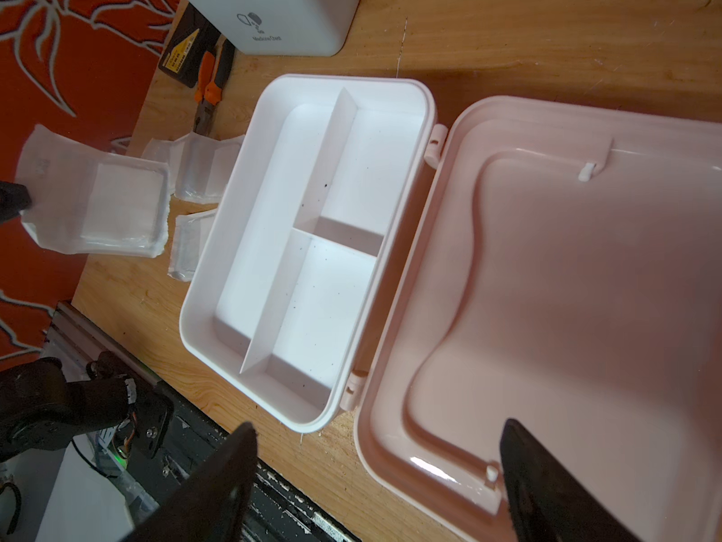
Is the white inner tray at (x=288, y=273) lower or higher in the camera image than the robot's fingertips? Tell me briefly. The white inner tray at (x=288, y=273) is higher in the camera image.
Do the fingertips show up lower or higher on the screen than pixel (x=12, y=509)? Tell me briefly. The fingertips are higher in the picture.
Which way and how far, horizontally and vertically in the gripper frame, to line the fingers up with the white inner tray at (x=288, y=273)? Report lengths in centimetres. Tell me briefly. Go 7.1 centimetres to the left and 2.0 centimetres down.
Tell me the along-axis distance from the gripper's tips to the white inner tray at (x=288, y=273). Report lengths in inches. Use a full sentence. The along-axis distance from the fingertips to the white inner tray at (x=288, y=273) works out to 5.5 inches.
